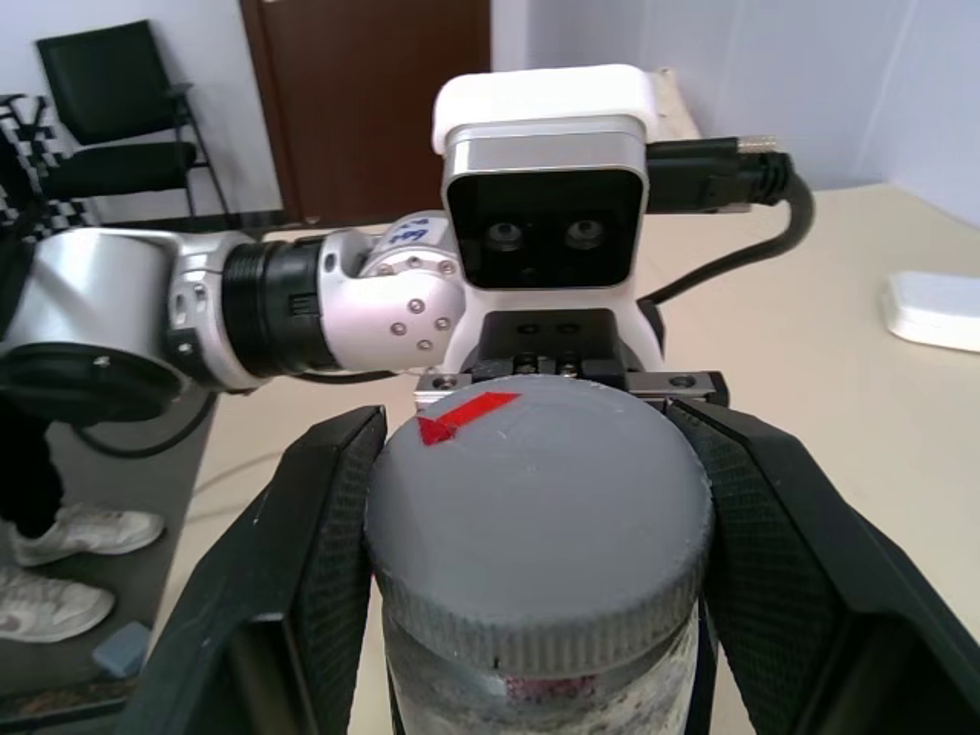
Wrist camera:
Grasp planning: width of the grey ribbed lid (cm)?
approximately 4.5 cm
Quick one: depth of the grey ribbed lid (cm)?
approximately 7.2 cm
